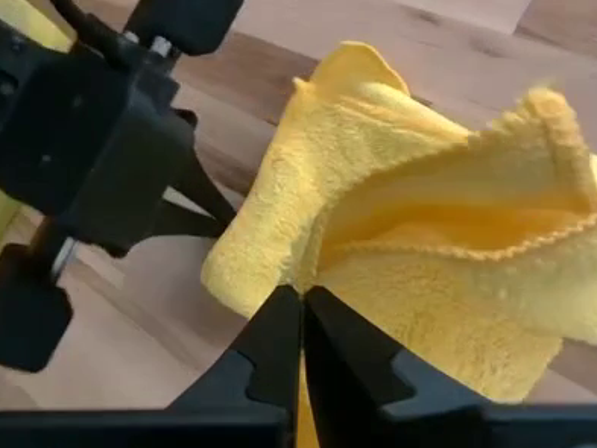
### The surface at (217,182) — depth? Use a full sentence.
By my estimate, the surface at (217,182) is 28.7 cm from the camera.

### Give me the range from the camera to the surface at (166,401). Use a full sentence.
The camera is separated from the surface at (166,401) by 27.3 cm.

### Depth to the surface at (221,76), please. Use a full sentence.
The distance between the camera and the surface at (221,76) comes out to 30.0 cm.

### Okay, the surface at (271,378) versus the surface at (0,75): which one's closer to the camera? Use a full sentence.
The surface at (271,378) and the surface at (0,75) differ in depth, and the closer of them is the surface at (271,378).

